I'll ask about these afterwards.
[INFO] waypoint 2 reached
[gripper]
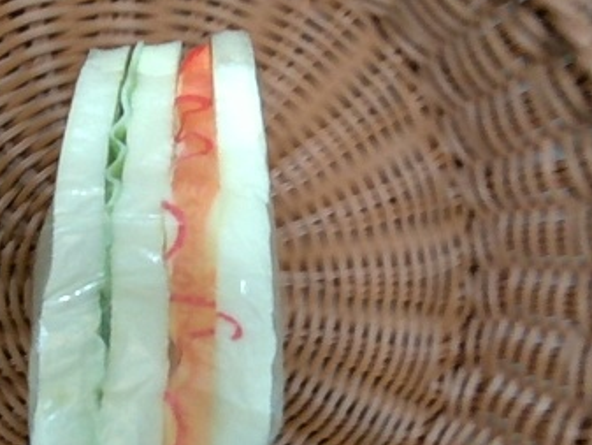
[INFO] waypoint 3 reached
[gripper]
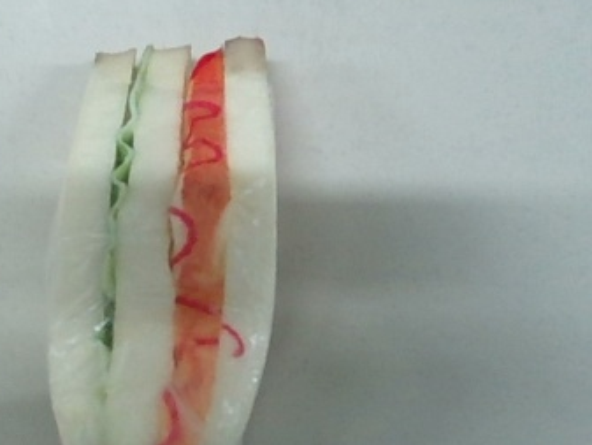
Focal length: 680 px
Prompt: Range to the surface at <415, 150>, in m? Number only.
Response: 0.222

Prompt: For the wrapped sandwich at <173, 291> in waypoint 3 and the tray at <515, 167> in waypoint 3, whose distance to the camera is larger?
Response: tray

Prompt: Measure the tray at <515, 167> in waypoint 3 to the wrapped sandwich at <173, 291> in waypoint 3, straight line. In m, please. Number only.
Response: 0.136

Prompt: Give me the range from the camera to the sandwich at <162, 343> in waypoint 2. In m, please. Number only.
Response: 0.132

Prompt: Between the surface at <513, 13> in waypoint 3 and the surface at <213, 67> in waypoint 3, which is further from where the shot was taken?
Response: surface at <513, 13> in waypoint 3

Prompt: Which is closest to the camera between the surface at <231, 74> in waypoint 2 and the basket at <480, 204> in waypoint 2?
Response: surface at <231, 74> in waypoint 2

